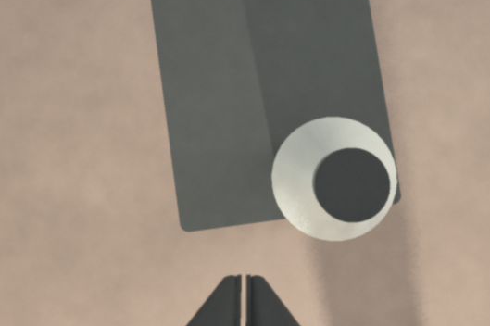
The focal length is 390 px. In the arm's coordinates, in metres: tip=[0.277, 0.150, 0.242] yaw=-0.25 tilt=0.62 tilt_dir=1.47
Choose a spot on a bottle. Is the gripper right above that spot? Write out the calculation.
Bottle: at (336, 179)
Spot straight below the gripper: (275, 194)
Offset right in the image ≈ 0.030 m
Offset up in the image ≈ 0.023 m
Image right, in the arm's axes = (cos(yaw), sin(yaw)) = (cos(-0.25), sin(-0.25)) = (0.969, -0.247)
Image up, in the arm's axes = (-sin(yaw), cos(yaw)) = (0.247, 0.969)
Move = offset right × image right + offset up × image up = 0.030 × (0.969, -0.247) + 0.023 × (0.247, 0.969) = (0.035, 0.015) m
Target = tip + move = (0.277, 0.150) + (0.035, 0.015) = (0.312, 0.165) m
Distance to move = √(0.035² + 0.015²) = 0.038 m
Lined up (within 0.02 m)? 0.038 ≥ 0.02, so no
